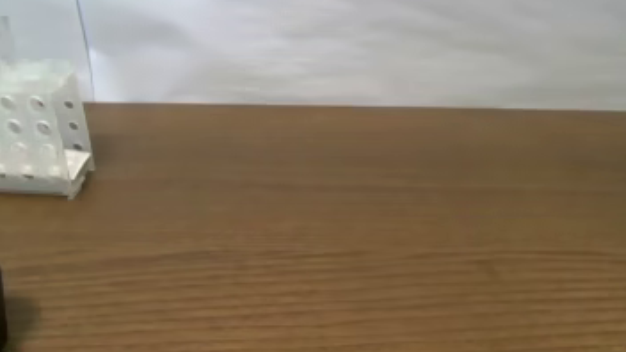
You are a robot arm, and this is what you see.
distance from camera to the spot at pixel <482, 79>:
632 millimeters
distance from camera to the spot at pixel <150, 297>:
368 millimeters
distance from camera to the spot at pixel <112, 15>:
589 millimeters
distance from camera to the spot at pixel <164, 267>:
395 millimeters
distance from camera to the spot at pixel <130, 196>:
474 millimeters
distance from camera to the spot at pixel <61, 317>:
351 millimeters
